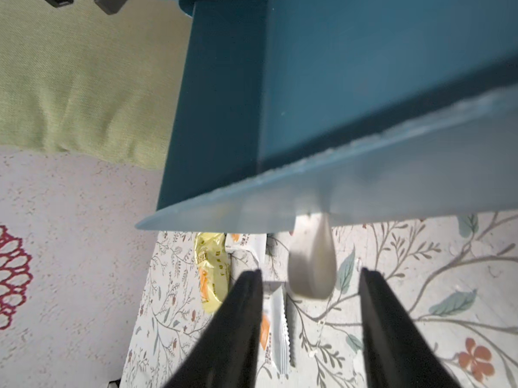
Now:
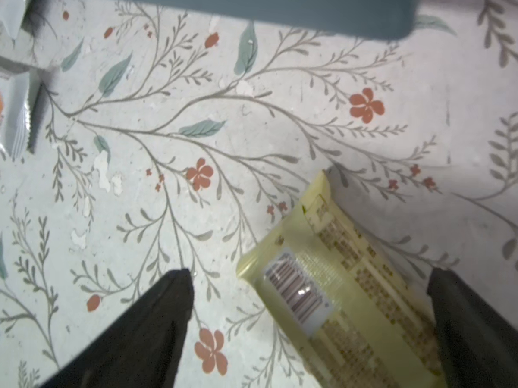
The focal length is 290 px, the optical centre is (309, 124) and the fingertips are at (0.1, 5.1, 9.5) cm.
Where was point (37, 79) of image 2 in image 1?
[284, 291]
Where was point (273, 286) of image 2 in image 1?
out of view
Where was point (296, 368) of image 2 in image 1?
out of view
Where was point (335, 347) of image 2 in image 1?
out of view
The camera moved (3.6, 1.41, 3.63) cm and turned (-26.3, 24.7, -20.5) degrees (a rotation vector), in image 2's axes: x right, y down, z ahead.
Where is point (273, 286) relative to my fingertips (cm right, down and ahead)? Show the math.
Match in image 1: out of view, so can't triangulate
Depth ~ 10.6 cm
Right of the camera ~ -1.3 cm
Down from the camera ~ 5.5 cm
From the fingertips = (right, down, depth) - fingertips = (-1.3, 5.5, 10.6) - (0.1, 5.1, 9.5) = (-1.4, 0.4, 1.1) cm
Between the fingers? maybe
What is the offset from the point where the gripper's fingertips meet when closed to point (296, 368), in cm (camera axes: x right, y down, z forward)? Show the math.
Match in image 1: out of view, so can't triangulate
Depth ~ 11.8 cm
Right of the camera ~ -0.5 cm
Down from the camera ~ 9.3 cm
From the fingertips = (right, down, depth) - fingertips = (-0.5, 9.3, 11.8) - (0.1, 5.1, 9.5) = (-0.6, 4.2, 2.3) cm
Between the fingers? no
